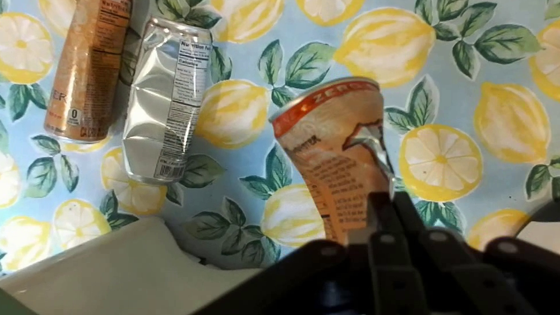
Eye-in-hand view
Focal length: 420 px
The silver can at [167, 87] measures 2.5 in across.
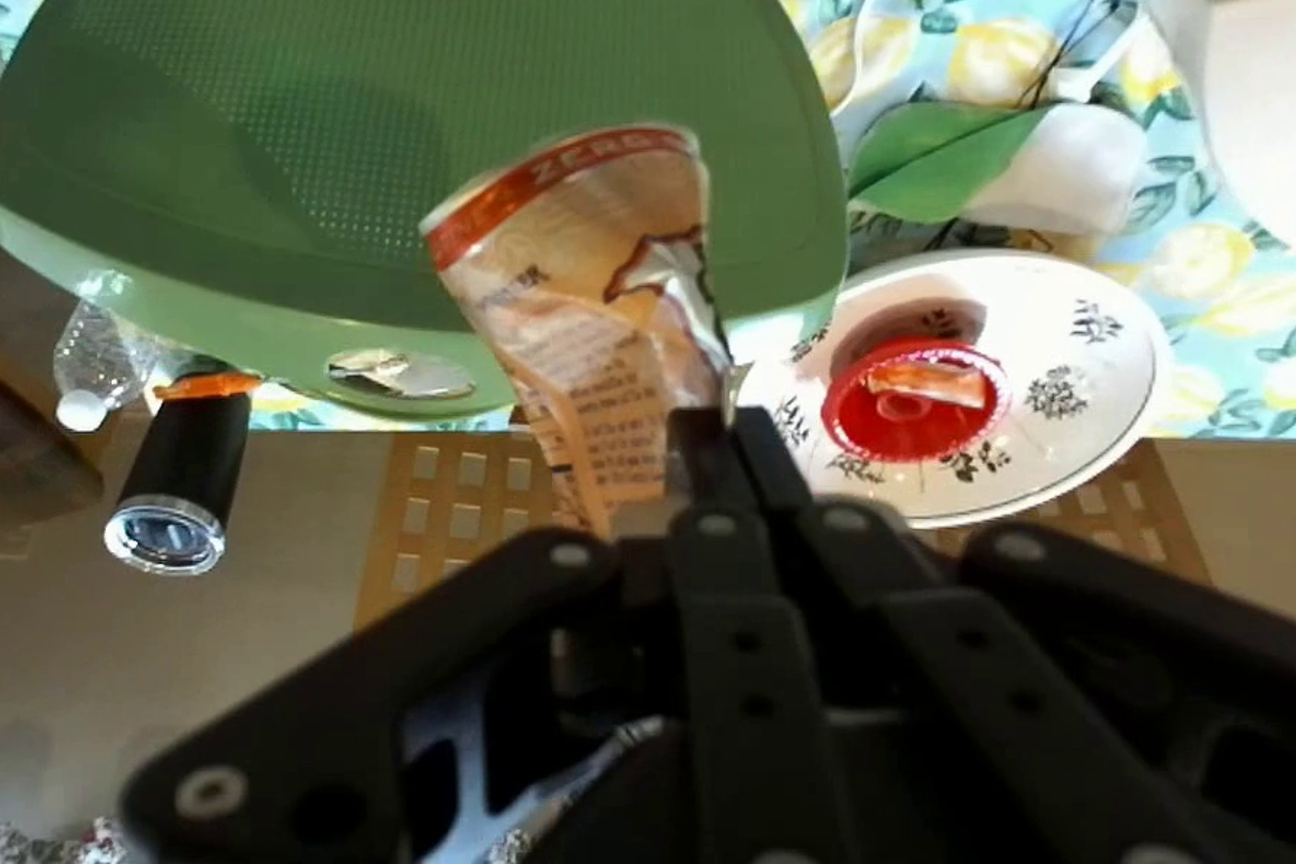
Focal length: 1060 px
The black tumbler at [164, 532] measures 3.3 in across.
